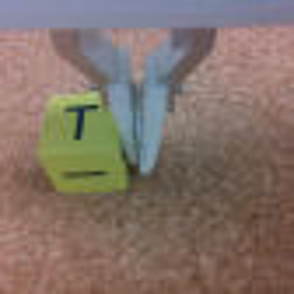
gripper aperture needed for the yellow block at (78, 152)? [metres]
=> 0.036 metres
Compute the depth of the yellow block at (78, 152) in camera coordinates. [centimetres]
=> 15.8 centimetres
